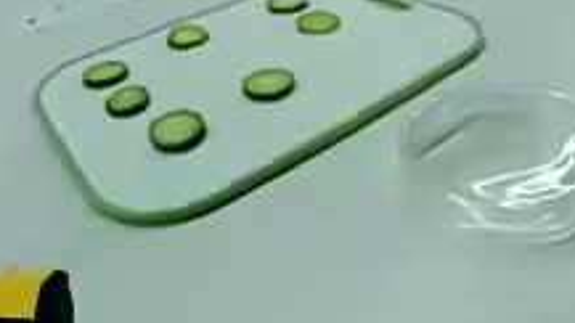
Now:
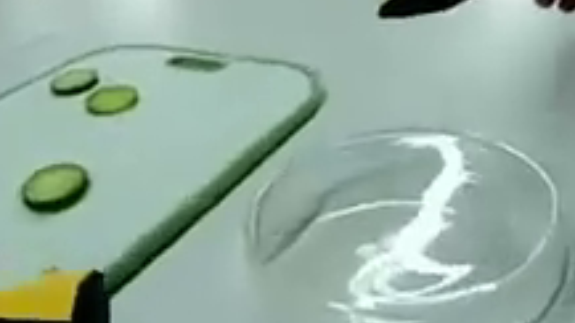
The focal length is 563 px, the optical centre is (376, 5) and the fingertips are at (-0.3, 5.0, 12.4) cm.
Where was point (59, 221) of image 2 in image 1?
[271, 109]
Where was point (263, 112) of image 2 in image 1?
[436, 50]
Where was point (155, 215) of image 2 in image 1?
[341, 115]
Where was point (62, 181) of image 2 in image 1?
[275, 81]
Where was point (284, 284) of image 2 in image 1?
[422, 177]
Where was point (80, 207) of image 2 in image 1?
[287, 101]
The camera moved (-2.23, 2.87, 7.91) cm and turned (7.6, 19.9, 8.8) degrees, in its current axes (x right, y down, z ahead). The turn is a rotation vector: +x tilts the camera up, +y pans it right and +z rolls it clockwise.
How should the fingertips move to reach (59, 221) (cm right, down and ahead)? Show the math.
Match in image 1: (271, 109)
Lens distortion: too large to triangulate
Depth by eye ≈ 18.9 cm
Right of the camera ≈ -12.8 cm
Down from the camera ≈ 8.7 cm
Offset = (right, down, depth) - fingertips = (-12.8, 8.7, 18.9) - (-0.3, 5.0, 12.4) = (-12.5, 3.7, 6.5) cm
Would closing now pinch that exact spot? no
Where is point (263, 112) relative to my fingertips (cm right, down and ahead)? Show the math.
Match in image 1: (436, 50)
Lens distortion: too large to triangulate
Depth by eye ≈ 28.3 cm
Right of the camera ≈ -5.8 cm
Down from the camera ≈ 5.5 cm
Offset = (right, down, depth) - fingertips = (-5.8, 5.5, 28.3) - (-0.3, 5.0, 12.4) = (-5.5, 0.5, 15.9) cm
Would closing now pinch that exact spot? no
